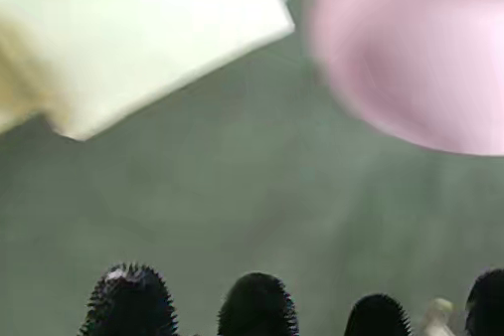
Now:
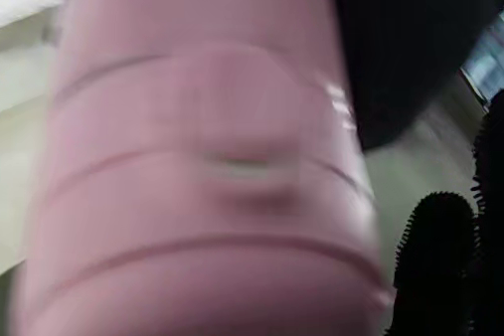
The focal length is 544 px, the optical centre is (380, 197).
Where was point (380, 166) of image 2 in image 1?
out of view
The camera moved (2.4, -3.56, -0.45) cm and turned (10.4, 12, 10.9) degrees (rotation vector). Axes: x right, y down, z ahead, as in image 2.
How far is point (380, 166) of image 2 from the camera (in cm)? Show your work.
Same point in image 1: out of view, so can't triangulate
Depth by eye ~ 107.0 cm
